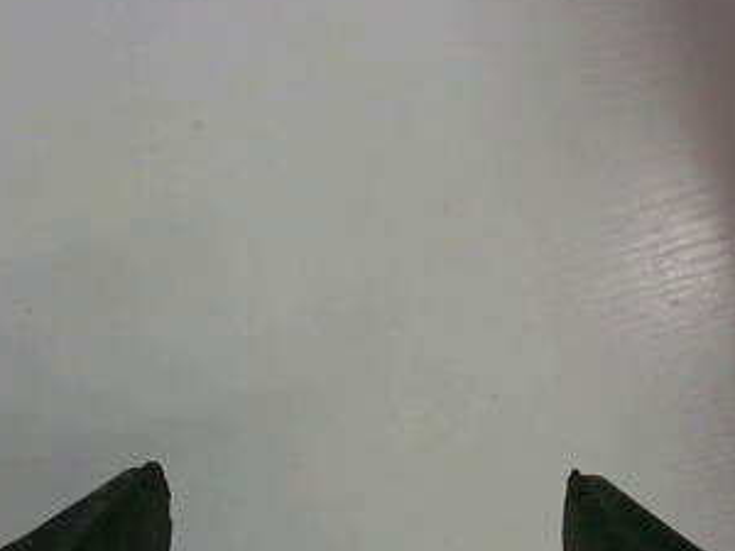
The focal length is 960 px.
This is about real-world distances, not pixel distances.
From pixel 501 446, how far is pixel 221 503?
104 mm

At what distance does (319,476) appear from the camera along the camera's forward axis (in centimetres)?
34.5

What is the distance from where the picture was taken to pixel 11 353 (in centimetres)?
35.6

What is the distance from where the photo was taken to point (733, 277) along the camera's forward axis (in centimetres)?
33.1

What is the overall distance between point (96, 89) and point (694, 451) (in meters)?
0.249

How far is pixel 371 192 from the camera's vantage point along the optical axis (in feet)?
1.128

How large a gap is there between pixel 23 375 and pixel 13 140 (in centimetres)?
8.5

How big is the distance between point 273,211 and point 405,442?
0.095m

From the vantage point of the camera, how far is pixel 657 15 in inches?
13.18

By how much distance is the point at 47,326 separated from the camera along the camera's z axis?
1.163 ft

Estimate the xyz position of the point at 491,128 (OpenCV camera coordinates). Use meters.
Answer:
(0.043, -0.051, 0.340)

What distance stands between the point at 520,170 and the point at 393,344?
0.248 feet

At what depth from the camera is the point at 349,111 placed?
345 mm

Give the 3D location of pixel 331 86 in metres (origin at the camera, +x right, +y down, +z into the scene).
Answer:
(-0.012, -0.065, 0.345)

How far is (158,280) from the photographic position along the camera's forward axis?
0.351 meters

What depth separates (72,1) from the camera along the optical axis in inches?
13.96

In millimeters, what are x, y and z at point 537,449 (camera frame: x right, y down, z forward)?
(61, 62, 337)

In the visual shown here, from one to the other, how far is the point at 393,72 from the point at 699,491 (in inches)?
7.23
